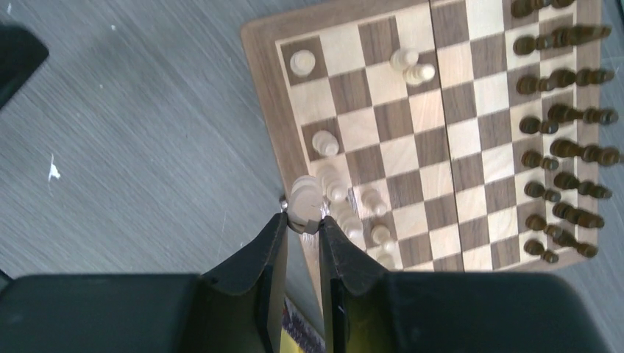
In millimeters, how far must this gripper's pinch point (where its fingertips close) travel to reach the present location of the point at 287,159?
116

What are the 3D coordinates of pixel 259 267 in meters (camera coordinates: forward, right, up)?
(0.081, -0.012, -0.022)

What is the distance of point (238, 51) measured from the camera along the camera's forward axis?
25.5 cm

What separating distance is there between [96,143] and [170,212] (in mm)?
82

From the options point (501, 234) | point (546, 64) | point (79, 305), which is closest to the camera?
point (79, 305)

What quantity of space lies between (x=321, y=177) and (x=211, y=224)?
0.366 feet

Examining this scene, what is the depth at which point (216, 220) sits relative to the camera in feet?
0.95

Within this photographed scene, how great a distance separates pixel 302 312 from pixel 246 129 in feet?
0.63

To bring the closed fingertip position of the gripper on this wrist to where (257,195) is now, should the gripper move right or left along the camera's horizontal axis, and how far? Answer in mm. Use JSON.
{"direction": "left", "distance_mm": 43}

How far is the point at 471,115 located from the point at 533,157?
0.07 m

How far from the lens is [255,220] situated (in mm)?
294

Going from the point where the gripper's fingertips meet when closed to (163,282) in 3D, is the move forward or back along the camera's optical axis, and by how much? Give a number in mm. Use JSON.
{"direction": "back", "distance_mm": 116}

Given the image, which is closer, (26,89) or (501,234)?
(26,89)

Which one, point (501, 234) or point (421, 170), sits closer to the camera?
point (421, 170)

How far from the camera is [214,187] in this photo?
28.2cm

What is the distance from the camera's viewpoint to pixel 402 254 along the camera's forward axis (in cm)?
29.4

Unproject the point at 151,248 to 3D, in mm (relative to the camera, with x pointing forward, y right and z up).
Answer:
(289, -143, -63)

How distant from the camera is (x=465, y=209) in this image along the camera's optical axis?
0.948 ft

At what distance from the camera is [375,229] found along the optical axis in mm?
278

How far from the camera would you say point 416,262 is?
29.8cm

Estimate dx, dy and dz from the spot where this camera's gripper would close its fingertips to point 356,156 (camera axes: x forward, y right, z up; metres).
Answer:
(0.115, 0.043, 0.038)

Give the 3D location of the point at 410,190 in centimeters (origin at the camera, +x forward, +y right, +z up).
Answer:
(27.7, 8.9, -0.8)

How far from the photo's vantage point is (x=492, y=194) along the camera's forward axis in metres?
0.29

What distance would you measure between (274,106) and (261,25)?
0.191 feet

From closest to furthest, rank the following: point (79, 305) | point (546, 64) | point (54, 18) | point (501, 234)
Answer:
1. point (79, 305)
2. point (54, 18)
3. point (546, 64)
4. point (501, 234)

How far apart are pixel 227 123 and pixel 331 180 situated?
0.10 meters

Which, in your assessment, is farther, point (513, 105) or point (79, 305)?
point (513, 105)
